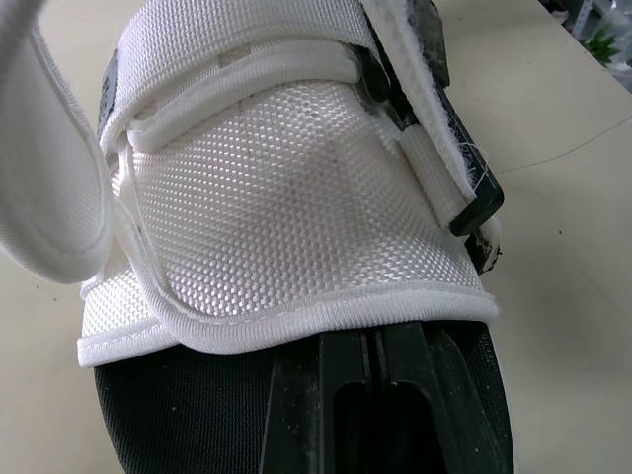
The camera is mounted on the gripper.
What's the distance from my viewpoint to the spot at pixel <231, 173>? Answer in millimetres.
79 millimetres
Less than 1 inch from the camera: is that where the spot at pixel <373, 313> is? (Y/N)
N
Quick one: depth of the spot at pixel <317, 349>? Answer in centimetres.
6.2 centimetres
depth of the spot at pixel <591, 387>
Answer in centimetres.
14.3 centimetres
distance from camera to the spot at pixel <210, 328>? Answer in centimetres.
7.5 centimetres
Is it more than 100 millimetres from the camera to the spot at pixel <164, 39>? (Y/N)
N
